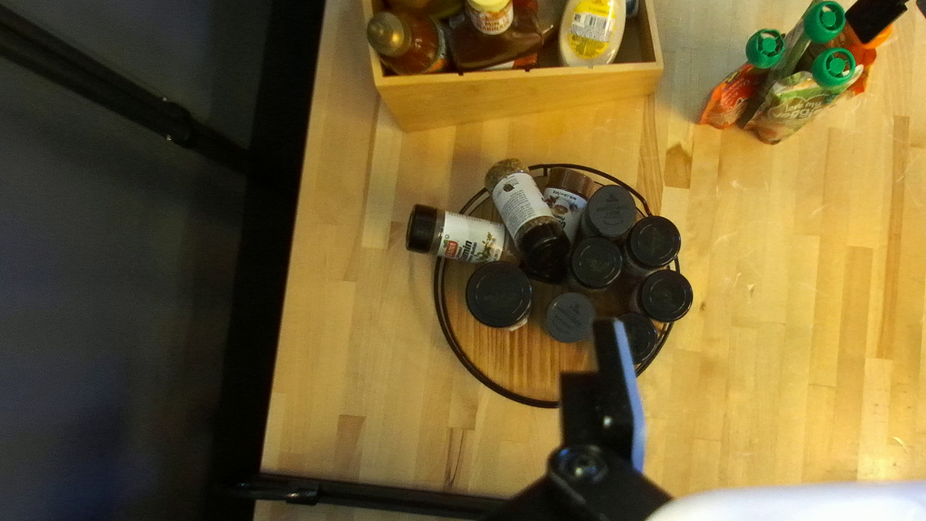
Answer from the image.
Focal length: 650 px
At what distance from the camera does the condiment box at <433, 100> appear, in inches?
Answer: 24.5 inches.
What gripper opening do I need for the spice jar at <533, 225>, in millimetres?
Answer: 41 millimetres.
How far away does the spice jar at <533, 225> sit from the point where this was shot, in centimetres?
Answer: 57.1 centimetres.
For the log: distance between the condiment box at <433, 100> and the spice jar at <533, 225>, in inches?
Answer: 6.5 inches.
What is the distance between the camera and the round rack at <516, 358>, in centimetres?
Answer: 66.3 centimetres.
